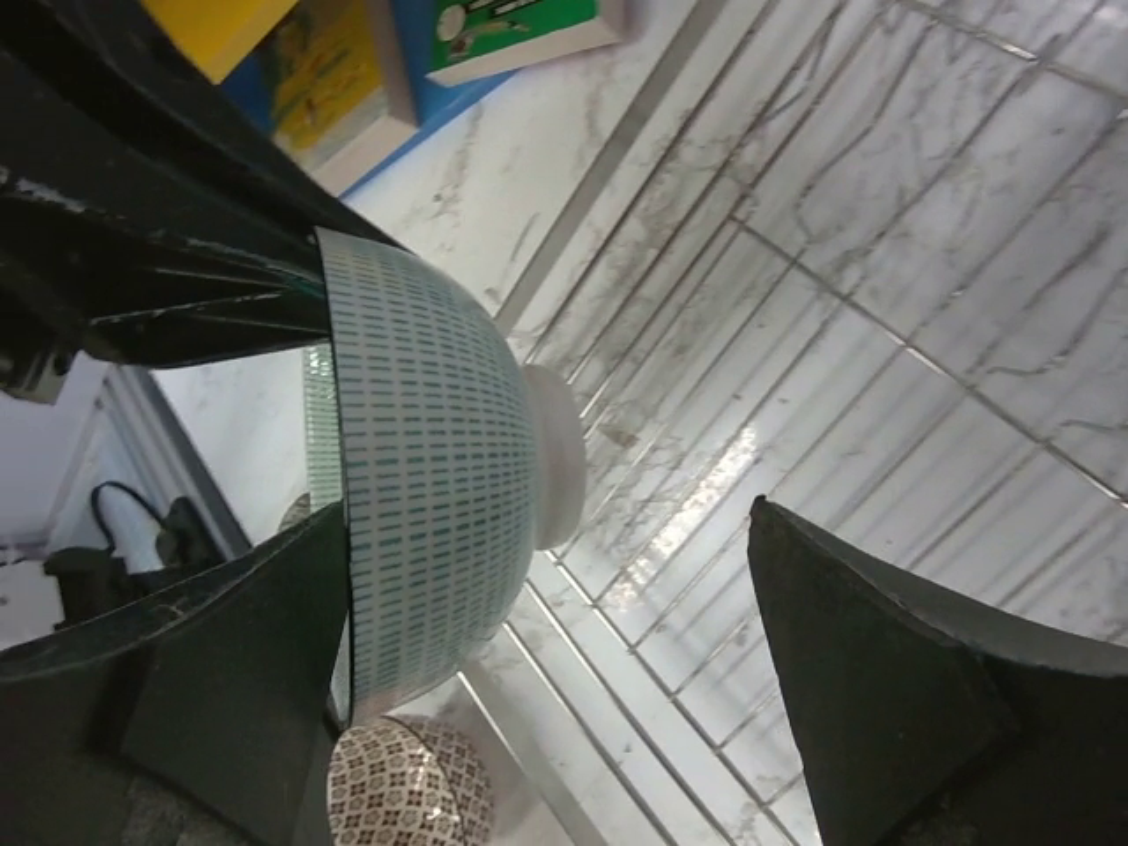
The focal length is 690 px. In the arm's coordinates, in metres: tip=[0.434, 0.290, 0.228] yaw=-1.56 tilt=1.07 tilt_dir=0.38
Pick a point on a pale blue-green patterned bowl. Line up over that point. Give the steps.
Pale blue-green patterned bowl: pixel (455, 439)
Going straight down, the gripper lands at: (551, 520)
Error right in the picture ~ 0.000 m
Error up in the picture ~ 0.016 m
Picture right, in the arm's axes = (cos(yaw), sin(yaw)) = (cos(-1.56), sin(-1.56)) = (0.011, -1.000)
Picture up, in the arm's axes = (-sin(yaw), cos(yaw)) = (1.000, 0.011)
Move = error right * picture right + error up * picture up = 0.000 * (0.011, -1.000) + 0.016 * (1.000, 0.011) = (0.016, 0.000) m
New position = tip + move = (0.434, 0.290) + (0.016, 0.000) = (0.450, 0.290) m
Length of the move = sqrt(0.016**2 + 0.000**2) = 0.016 m
Lined up before moving (within 0.02 m)? 0.016 < 0.02, so yes
